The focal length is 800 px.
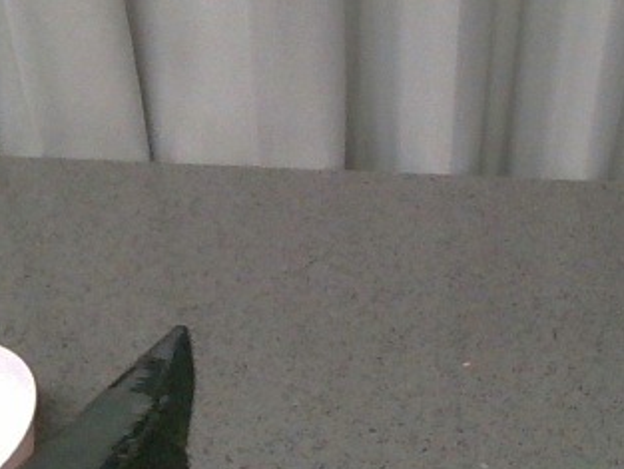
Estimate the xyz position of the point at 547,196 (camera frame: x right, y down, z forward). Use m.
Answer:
(0.196, -0.032, 0.652)

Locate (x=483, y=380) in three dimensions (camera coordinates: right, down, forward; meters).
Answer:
(0.105, 0.088, 0.486)

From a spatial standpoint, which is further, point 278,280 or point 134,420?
point 278,280

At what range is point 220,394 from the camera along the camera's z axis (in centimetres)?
48.8

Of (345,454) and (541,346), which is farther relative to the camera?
(541,346)

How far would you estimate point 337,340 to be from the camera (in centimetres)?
51.9

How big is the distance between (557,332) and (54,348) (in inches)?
12.80

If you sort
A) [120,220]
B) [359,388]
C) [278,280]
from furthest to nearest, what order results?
[120,220] > [278,280] > [359,388]

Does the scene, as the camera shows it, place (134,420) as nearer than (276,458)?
Yes

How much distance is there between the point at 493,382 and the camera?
48.4cm

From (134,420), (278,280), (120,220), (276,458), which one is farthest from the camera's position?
(120,220)

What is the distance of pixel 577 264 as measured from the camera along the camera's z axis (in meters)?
0.574

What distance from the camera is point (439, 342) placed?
0.515m

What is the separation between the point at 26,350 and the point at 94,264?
8.9cm

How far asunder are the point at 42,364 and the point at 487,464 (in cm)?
27.9

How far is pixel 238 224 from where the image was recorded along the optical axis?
2.068ft

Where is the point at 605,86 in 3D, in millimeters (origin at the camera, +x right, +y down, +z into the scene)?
(243, -122, 637)

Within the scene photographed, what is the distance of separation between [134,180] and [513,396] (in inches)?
14.66

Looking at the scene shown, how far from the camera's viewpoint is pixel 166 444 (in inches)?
3.50

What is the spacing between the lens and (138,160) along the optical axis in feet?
2.374

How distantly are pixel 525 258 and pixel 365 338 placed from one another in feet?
0.480

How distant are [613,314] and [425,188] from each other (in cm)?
19.6

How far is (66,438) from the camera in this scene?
80mm
